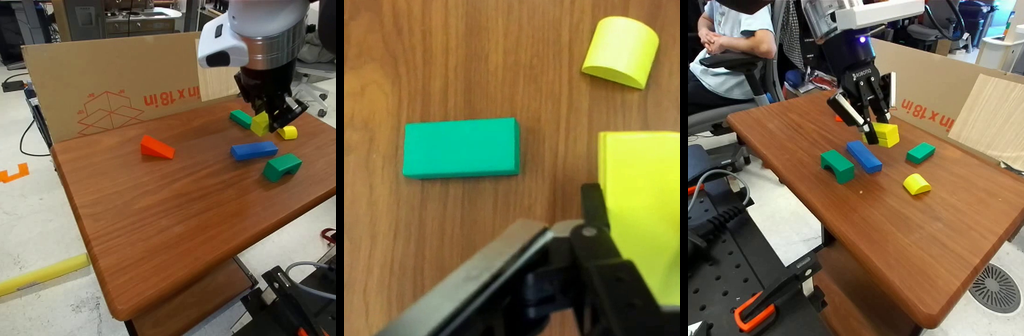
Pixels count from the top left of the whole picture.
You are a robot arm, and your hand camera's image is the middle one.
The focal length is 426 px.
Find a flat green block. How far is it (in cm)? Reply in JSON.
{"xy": [461, 149], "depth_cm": 21.9}
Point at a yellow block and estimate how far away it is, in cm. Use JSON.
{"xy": [647, 213], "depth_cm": 15.2}
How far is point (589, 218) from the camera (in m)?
0.14
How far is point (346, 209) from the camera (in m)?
0.24
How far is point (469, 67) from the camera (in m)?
0.25
